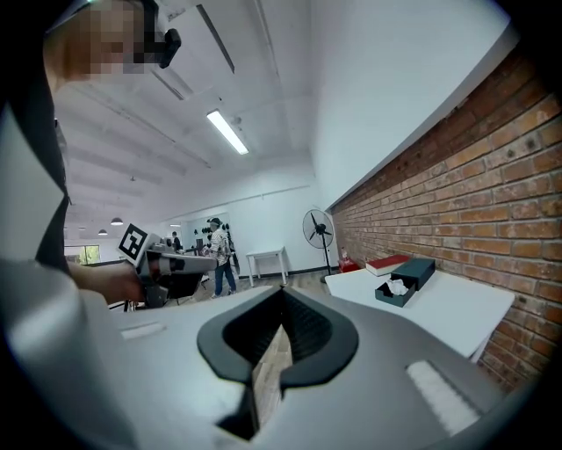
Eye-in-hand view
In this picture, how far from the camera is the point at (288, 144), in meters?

Around 3.00 meters.

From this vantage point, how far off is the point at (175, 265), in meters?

Around 0.20 meters.

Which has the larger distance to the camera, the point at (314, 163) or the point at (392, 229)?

The point at (314, 163).

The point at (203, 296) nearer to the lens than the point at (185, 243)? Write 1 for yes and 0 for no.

1

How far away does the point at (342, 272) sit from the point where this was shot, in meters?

Around 1.65 meters.

